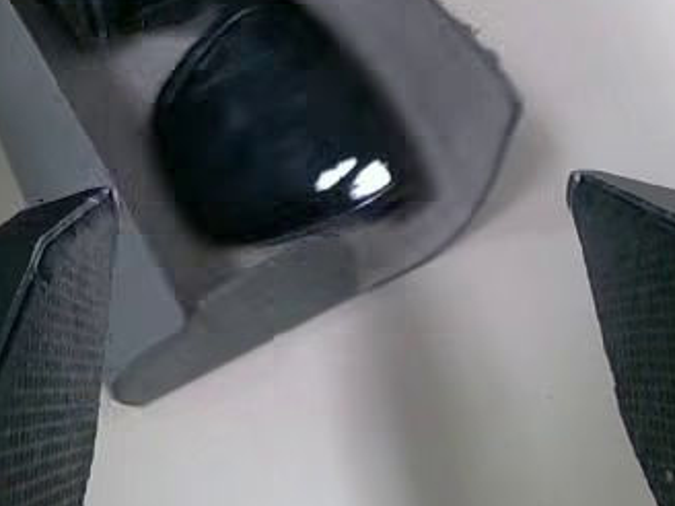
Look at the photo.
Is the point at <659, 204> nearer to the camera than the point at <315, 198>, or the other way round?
The point at <659, 204>.

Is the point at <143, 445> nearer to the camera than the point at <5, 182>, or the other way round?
The point at <143, 445>.

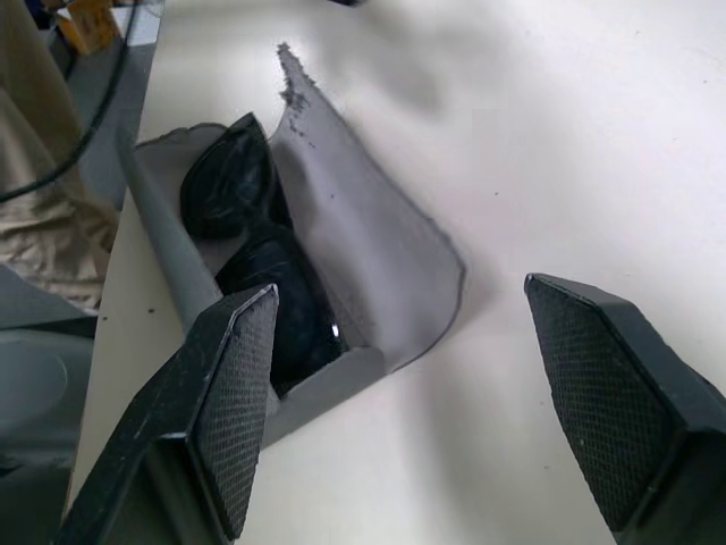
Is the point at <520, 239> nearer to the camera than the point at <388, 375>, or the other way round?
The point at <388, 375>.

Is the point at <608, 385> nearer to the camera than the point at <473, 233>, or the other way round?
The point at <608, 385>.

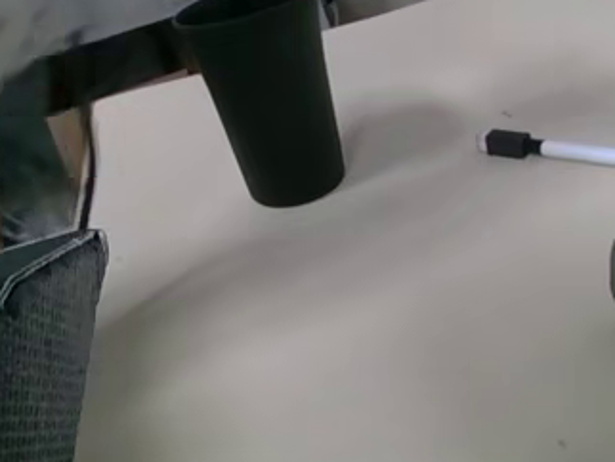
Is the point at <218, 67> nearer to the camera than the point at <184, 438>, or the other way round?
The point at <184, 438>.

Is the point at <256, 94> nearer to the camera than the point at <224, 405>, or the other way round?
The point at <224, 405>.

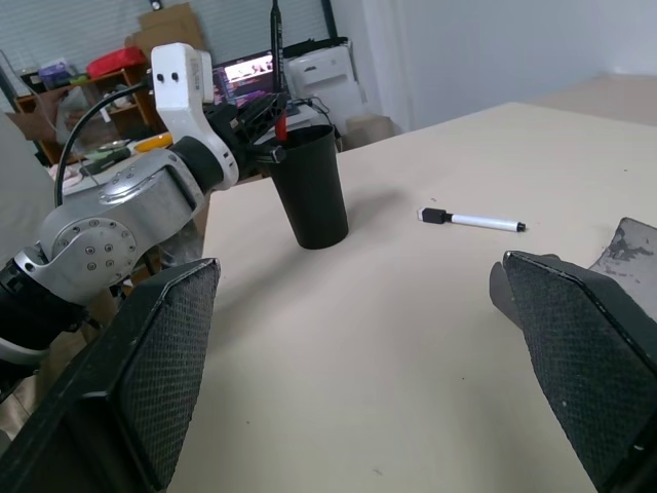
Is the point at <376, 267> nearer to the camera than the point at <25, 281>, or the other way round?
The point at <25, 281>.

